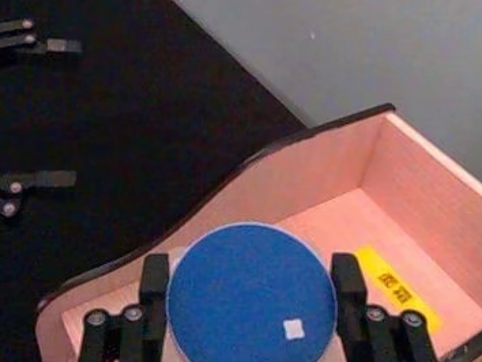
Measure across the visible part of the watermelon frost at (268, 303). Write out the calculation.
Physical span: about 4.7 cm
Edge pixels: (168, 303), (335, 303)
Span in the image = 335 - 168 = 167 px
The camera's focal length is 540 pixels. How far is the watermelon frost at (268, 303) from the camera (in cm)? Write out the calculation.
Distance = focal length * physical span / span in the image = 540 * 4.7 / 167 = 15.2 cm
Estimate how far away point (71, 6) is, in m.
0.62
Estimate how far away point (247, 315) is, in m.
0.15
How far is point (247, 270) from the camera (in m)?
0.15
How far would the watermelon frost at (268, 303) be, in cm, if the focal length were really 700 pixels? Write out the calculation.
Distance = focal length * physical span / span in the image = 700 * 4.7 / 167 = 19.7 cm
